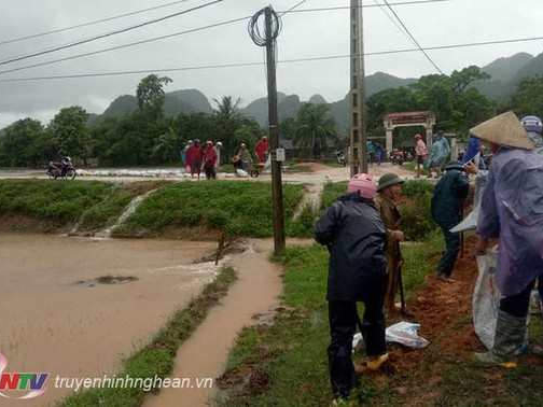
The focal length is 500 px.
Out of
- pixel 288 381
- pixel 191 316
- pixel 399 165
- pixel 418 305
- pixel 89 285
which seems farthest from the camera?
pixel 399 165

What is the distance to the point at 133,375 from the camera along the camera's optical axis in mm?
4873

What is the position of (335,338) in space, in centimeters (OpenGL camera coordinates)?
(45, -96, -352)

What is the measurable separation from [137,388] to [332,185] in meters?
11.5

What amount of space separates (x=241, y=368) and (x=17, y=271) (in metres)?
7.78

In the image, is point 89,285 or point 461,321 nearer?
point 461,321

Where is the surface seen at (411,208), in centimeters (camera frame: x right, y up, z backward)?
(351, -12, -1240)

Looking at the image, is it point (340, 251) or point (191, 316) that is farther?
point (191, 316)

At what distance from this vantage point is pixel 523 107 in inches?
1477

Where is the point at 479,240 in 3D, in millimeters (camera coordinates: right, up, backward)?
(1520, -271, -3570)

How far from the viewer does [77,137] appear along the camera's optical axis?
43897 millimetres

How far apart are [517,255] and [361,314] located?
2838 millimetres

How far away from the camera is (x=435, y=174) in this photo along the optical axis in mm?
16685

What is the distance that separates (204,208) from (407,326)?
11429 mm

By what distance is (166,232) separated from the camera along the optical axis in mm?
15113

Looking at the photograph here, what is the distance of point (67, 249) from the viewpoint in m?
13.6

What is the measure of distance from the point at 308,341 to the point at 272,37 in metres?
6.62

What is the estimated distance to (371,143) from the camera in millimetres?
27700

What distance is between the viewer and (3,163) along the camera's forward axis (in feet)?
161

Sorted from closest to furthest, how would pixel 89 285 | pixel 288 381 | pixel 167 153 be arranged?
pixel 288 381 < pixel 89 285 < pixel 167 153

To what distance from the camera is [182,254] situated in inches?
484

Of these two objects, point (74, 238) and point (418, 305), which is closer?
point (418, 305)

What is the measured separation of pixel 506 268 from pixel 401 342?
1351mm
